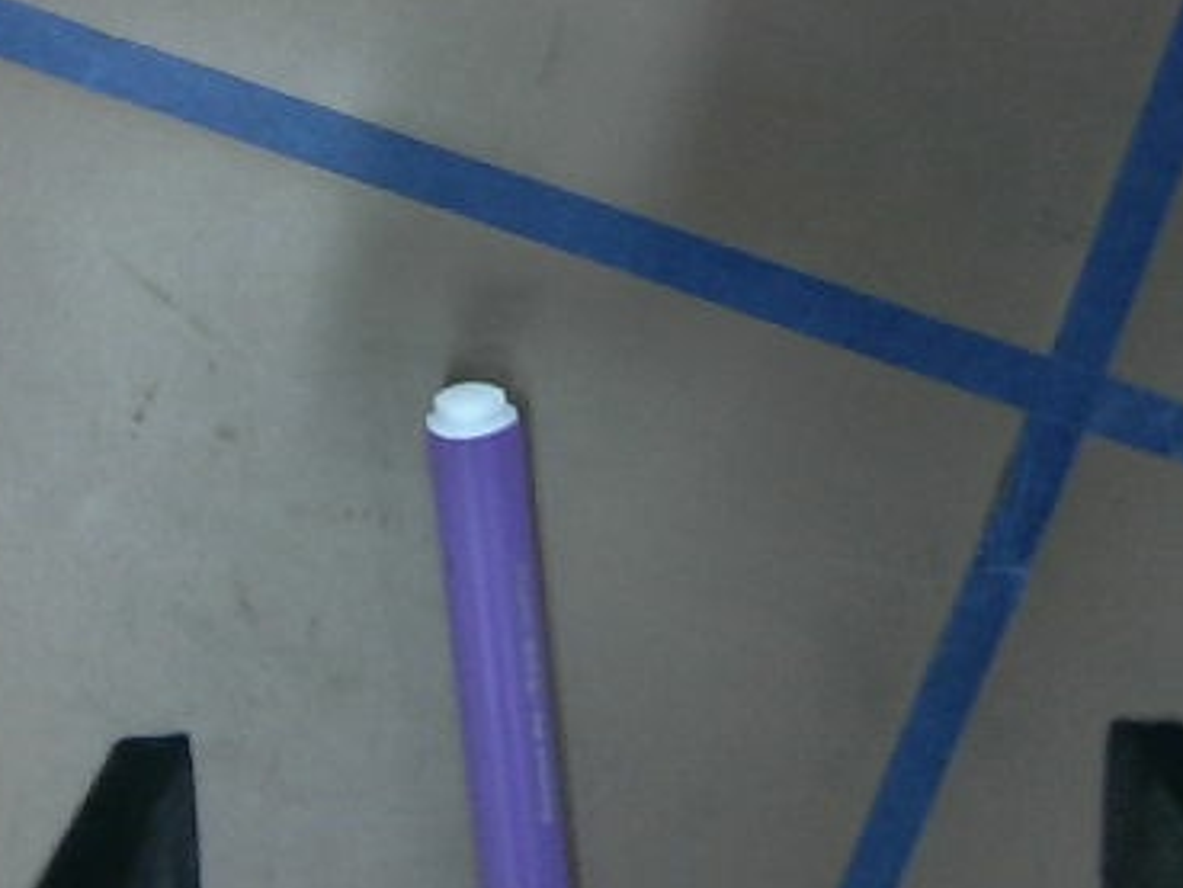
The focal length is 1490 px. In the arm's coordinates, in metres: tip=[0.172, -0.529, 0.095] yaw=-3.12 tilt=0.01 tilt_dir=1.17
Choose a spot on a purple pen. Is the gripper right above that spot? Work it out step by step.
Purple pen: pixel (476, 431)
Spot straight below the gripper: (604, 493)
Gap right in the image ≈ -0.021 m
Gap up in the image ≈ 0.014 m
Image right, in the arm's axes = (cos(yaw), sin(yaw)) = (cos(-3.12), sin(-3.12)) = (-1.000, -0.022)
Image up, in the arm's axes = (-sin(yaw), cos(yaw)) = (0.022, -1.000)
Move = gap right × image right + gap up × image up = -0.021 × (-1.000, -0.022) + 0.014 × (0.022, -1.000) = (0.021, -0.014) m
Target = tip + move = (0.172, -0.529) + (0.021, -0.014) = (0.193, -0.543) m
Length of the move = √(0.021² + (-0.014)²) = 0.025 m
Lined up (within 0.02 m)? 0.025 ≥ 0.02, so no
